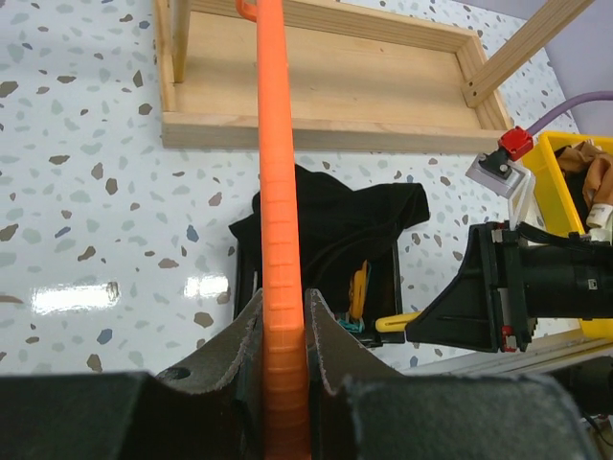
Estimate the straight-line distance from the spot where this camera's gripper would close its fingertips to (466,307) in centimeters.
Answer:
20.2

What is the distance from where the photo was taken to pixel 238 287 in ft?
1.318

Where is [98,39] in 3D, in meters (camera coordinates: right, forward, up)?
(-0.274, 0.471, 0.247)

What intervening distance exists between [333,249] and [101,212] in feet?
0.846

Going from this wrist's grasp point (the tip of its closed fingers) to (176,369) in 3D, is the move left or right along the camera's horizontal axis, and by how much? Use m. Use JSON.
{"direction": "left", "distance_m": 0.019}

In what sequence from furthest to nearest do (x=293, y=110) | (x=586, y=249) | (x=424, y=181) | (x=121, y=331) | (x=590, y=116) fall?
(x=590, y=116)
(x=424, y=181)
(x=293, y=110)
(x=121, y=331)
(x=586, y=249)

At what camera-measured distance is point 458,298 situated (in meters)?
0.301

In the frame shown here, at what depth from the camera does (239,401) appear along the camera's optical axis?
6.4 cm

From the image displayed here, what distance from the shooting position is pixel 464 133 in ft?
1.939

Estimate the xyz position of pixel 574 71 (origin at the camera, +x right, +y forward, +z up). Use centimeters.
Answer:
(59.2, 83.5, 36.6)

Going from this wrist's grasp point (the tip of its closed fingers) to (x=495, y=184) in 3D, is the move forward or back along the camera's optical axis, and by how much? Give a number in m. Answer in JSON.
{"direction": "forward", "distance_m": 0.141}

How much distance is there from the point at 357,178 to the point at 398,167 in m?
0.082

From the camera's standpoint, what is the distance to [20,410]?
0.031 m

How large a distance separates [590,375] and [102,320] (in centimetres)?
65.2

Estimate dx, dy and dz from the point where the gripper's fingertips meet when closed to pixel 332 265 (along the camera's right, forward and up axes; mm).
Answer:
(29, 244, -10)

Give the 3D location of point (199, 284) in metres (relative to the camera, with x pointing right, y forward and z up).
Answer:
(-0.127, 0.419, -0.057)

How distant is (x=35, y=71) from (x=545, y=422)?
0.564m

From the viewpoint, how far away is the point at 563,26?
53.4cm

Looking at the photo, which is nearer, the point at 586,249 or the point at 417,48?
the point at 586,249

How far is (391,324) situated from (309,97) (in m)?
0.363

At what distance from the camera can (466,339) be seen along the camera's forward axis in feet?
0.987

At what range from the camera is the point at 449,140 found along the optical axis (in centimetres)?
59.2

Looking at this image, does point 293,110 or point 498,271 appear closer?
point 498,271

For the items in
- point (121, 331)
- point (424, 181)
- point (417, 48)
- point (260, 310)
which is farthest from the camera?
point (417, 48)

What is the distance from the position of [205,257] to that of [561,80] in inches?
35.80

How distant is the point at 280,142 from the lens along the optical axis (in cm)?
11.3
